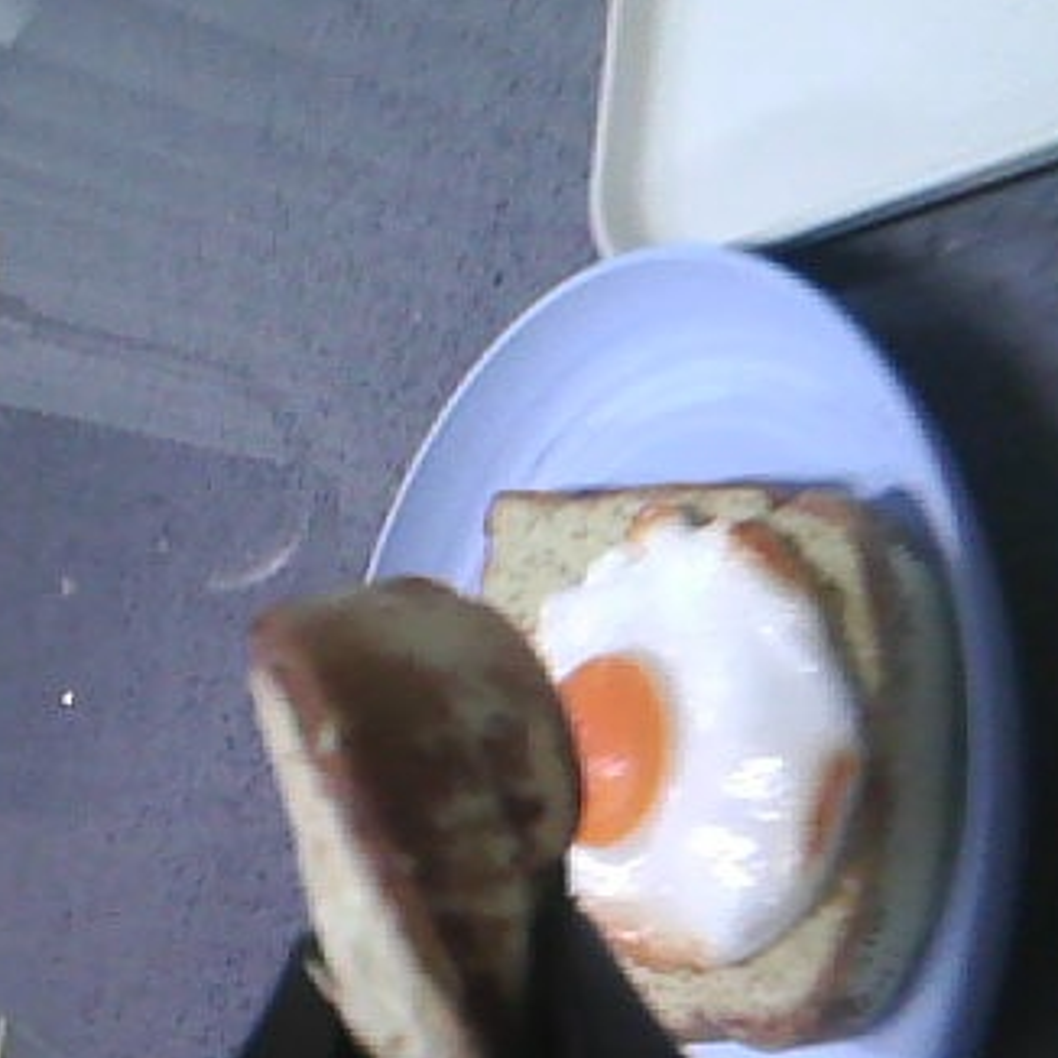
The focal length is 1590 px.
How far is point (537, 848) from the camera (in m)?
0.10
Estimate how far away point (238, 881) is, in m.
0.53
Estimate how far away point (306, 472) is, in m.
0.54
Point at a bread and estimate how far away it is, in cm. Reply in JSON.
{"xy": [413, 728], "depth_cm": 9.6}
